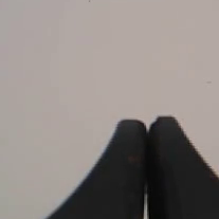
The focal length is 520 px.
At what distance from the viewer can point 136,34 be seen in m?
0.53

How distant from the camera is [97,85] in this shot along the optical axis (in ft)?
1.51

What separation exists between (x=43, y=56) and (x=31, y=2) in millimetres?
115

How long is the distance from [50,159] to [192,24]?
243 millimetres

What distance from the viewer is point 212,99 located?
448mm

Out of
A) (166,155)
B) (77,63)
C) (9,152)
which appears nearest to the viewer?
(166,155)

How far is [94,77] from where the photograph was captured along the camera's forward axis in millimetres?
470

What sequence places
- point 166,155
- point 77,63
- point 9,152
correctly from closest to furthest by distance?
point 166,155 < point 9,152 < point 77,63

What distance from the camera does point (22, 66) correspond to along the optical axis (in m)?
0.48

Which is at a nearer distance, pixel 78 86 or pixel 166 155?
pixel 166 155

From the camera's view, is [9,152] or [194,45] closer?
[9,152]

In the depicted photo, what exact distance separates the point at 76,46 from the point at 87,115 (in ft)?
0.35

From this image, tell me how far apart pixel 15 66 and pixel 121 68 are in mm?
97

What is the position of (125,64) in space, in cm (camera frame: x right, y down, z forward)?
(1.5, -4.1, 48.7)

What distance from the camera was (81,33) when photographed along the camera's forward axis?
0.53 meters

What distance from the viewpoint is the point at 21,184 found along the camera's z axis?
1.214 feet

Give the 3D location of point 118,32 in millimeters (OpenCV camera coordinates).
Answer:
(8, -80, 534)

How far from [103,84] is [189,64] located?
0.09m

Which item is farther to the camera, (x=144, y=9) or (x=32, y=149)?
(x=144, y=9)

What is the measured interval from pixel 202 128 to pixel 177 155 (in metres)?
0.32

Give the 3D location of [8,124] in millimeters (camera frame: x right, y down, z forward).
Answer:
(-79, 11, 419)

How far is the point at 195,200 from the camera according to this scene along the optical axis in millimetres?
86

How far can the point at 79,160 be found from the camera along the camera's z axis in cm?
38.8
